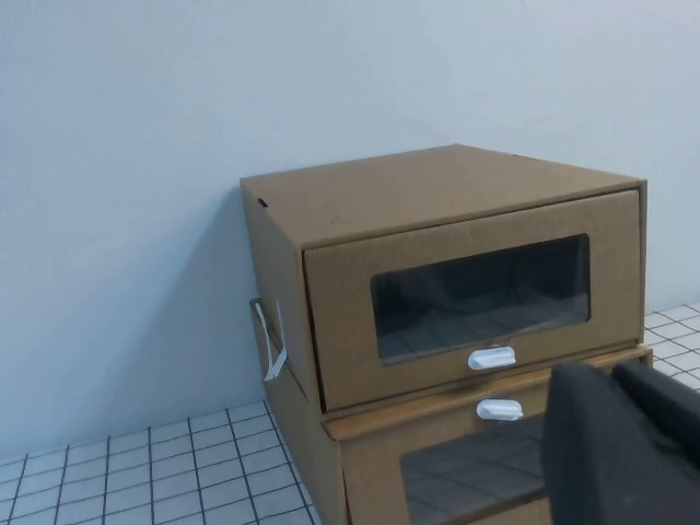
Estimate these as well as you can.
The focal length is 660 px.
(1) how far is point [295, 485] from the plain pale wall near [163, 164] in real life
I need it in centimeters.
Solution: around 36.3 centimeters
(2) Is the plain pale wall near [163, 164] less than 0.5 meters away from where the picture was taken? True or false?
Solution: false
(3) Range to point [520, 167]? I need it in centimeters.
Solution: around 62.0 centimeters
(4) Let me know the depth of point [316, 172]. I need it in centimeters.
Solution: around 73.1 centimeters
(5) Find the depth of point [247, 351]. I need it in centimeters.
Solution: around 80.3 centimeters
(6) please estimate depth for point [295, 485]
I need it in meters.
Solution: around 0.649 meters
